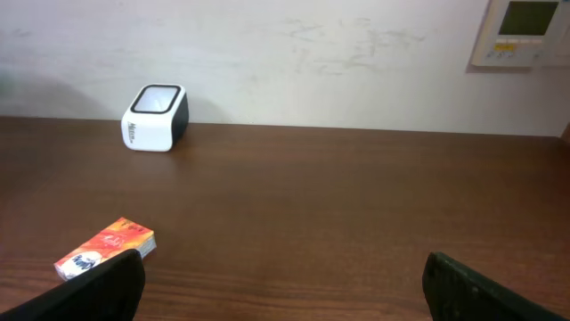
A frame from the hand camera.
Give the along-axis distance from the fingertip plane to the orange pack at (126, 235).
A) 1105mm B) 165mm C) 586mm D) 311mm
B)
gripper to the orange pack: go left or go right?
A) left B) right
A)
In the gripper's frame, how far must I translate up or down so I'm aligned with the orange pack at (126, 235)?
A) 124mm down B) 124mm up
A)
